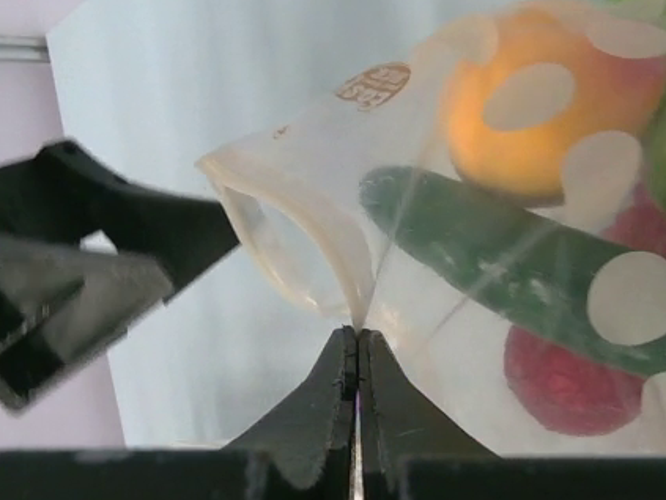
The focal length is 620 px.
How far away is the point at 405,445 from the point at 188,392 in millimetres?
735

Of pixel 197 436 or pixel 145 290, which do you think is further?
pixel 197 436

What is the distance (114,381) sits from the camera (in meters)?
0.945

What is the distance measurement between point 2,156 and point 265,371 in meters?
0.557

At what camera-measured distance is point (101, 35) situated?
76.2 centimetres

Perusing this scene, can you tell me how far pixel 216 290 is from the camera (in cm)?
67.2

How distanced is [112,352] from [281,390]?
1.387 feet

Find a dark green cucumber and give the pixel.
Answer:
(562, 279)

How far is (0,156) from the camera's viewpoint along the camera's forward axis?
0.895 m

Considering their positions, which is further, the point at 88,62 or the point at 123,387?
the point at 123,387

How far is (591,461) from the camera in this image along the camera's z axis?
3.0 centimetres

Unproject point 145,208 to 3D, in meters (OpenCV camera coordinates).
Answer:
(-0.099, -0.022, 0.319)

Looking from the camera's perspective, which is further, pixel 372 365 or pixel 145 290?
pixel 145 290

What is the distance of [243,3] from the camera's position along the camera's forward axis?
552mm

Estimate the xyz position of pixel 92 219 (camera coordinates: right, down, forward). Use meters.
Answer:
(-0.124, -0.016, 0.312)

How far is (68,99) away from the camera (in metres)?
0.870

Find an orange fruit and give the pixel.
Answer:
(547,106)

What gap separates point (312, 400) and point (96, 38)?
31.37 inches

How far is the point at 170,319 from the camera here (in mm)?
768
